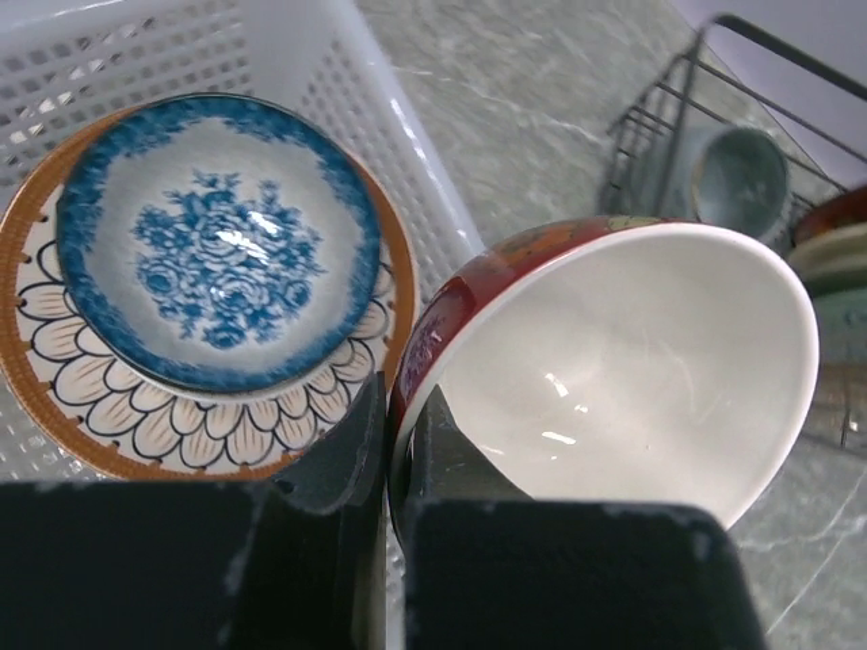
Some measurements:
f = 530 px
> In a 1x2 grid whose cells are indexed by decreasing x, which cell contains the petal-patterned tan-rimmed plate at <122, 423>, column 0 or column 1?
Column 1
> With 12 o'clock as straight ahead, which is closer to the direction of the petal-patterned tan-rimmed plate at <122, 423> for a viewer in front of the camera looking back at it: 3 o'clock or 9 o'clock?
3 o'clock
